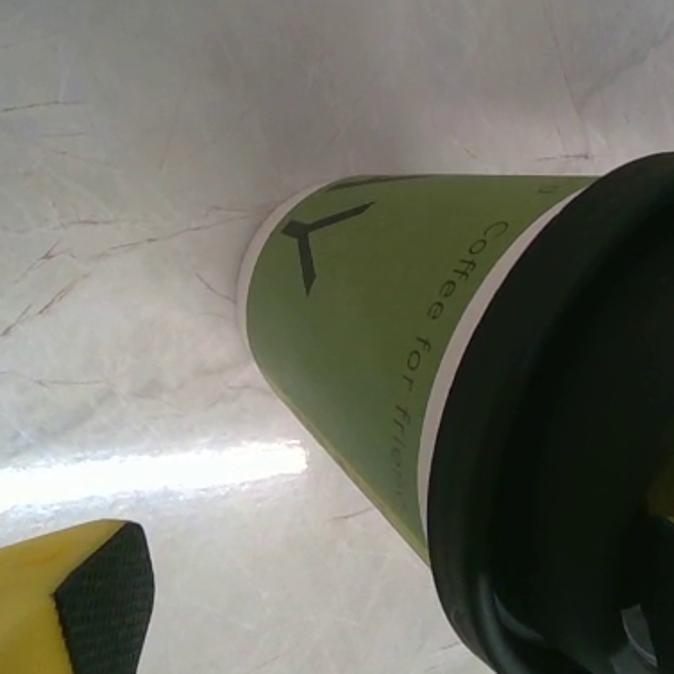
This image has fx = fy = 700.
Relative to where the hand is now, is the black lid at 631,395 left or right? Confirmed: right.
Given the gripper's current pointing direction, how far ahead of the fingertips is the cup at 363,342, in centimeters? 3.1 cm more.
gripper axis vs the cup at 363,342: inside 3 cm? yes
